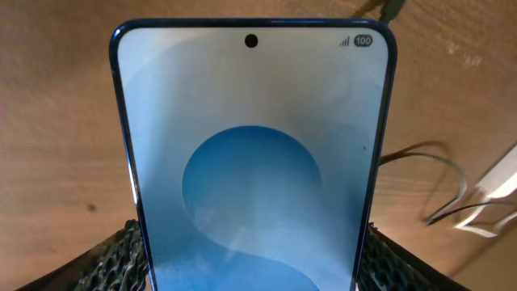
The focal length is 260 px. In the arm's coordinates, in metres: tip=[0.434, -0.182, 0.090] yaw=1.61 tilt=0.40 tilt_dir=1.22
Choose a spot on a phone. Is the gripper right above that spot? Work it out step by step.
Phone: pixel (254, 95)
Where the gripper would land: (256, 238)
Gap right in the image ≈ 0.002 m
Gap up in the image ≈ 0.052 m
Image right, in the arm's axes = (cos(yaw), sin(yaw)) = (cos(1.61), sin(1.61)) = (-0.039, 0.999)
Image up, in the arm's axes = (-sin(yaw), cos(yaw)) = (-0.999, -0.039)
Move = gap right · image right + gap up · image up = 0.002 · (-0.039, 0.999) + 0.052 · (-0.999, -0.039) = (-0.052, 0.000) m
New position = tip + move = (0.434, -0.182) + (-0.052, 0.000) = (0.382, -0.182) m
Distance to move = √((-0.052)² + 0.000²) = 0.052 m
Lined up (within 0.02 m)? 0.052 ≥ 0.02, so no
